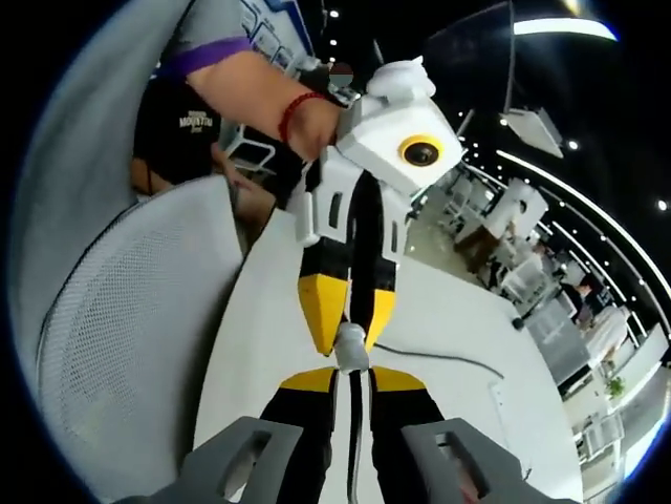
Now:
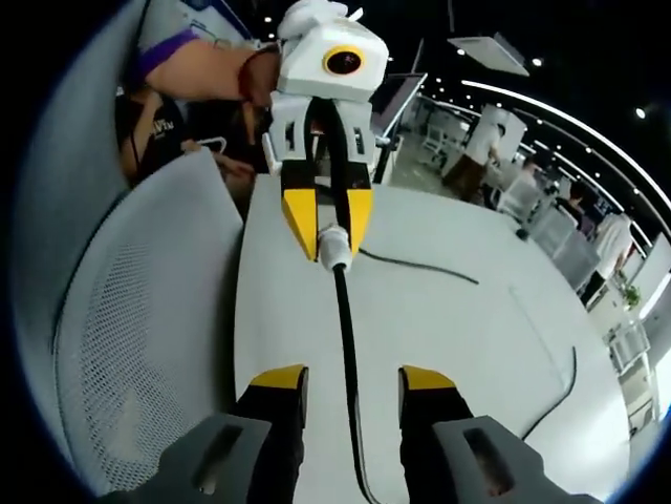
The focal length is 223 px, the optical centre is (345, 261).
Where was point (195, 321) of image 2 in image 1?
[171, 354]
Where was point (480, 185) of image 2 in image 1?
[490, 258]
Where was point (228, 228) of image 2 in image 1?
[225, 265]
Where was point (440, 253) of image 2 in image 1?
[431, 338]
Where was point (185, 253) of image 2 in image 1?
[175, 285]
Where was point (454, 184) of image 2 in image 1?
[465, 252]
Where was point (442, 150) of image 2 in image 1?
[462, 216]
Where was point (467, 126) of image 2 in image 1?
[491, 195]
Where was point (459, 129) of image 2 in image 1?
[483, 197]
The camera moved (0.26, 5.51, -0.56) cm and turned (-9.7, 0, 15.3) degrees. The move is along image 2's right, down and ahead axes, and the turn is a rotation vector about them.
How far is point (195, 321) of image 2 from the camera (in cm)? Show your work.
Match in image 1: (171, 354)
Lens distortion: too large to triangulate
Depth by eye ≈ 20.6 cm
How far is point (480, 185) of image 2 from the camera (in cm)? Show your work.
Match in image 1: (490, 258)
Lens distortion: too large to triangulate
Depth by eye ≈ 304.2 cm
